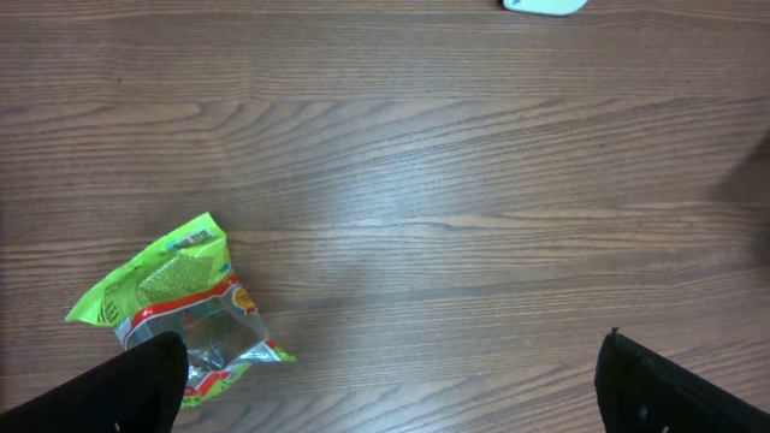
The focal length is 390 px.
1. How far should you strafe to line up with the green bag at (169, 289)?
[1] 0.173 metres left [2] 0.173 metres right
[1] 0.173 metres left
2. Along the gripper's pointing direction, how far is the fingertip plane from the green bag at (169, 289)?
[1] 0.049 metres [2] 0.026 metres [3] 0.095 metres [4] 0.181 metres
[4] 0.181 metres
